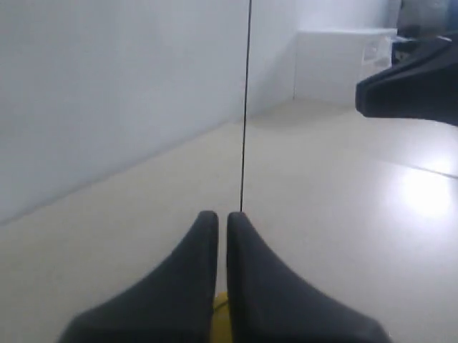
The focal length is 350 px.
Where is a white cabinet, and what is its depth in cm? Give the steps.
Pixel: (336, 64)
Opposite edges: (342, 104), (346, 29)
Apparent span = sqrt((346 - 342)^2 + (104 - 29)^2) = 75 px
Actual span: about 22.8 cm
Distance = focal length * actual span / apparent span = 350 * 22.8 / 75 = 106.4 cm
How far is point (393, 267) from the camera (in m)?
0.470
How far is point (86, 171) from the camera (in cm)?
67.5
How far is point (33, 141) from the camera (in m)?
0.579
